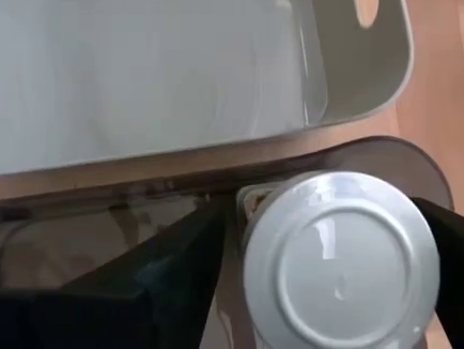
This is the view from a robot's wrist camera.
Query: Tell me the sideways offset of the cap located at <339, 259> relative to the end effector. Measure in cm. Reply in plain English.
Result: Roughly 0.2 cm to the right for the cap located at <339, 259>.
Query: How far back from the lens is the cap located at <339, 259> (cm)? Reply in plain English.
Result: 7.5 cm, roughly.
